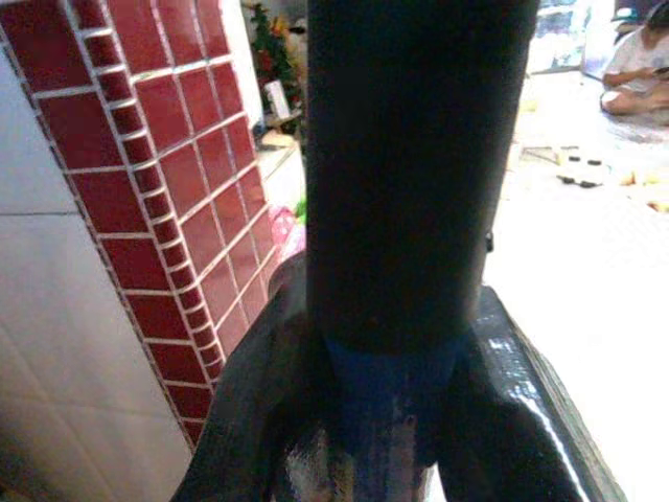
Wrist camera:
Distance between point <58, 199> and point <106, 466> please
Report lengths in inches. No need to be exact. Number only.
15

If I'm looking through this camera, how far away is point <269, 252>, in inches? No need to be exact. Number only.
18

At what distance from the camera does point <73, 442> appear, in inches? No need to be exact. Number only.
20

